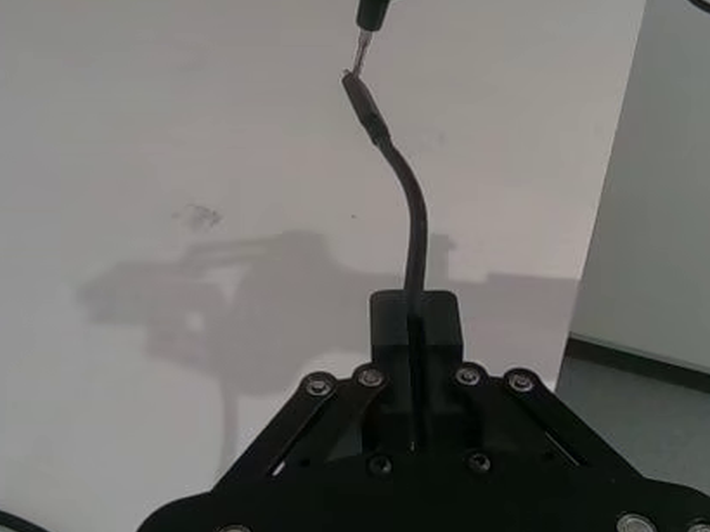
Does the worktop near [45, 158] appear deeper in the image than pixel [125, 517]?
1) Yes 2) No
1)
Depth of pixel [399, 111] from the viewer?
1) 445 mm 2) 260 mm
1)
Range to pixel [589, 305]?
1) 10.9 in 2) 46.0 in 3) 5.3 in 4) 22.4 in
2)
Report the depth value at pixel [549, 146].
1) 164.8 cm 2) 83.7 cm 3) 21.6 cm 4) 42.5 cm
4)
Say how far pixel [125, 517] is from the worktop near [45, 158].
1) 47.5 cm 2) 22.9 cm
2)
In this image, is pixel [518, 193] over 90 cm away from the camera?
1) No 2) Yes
1)
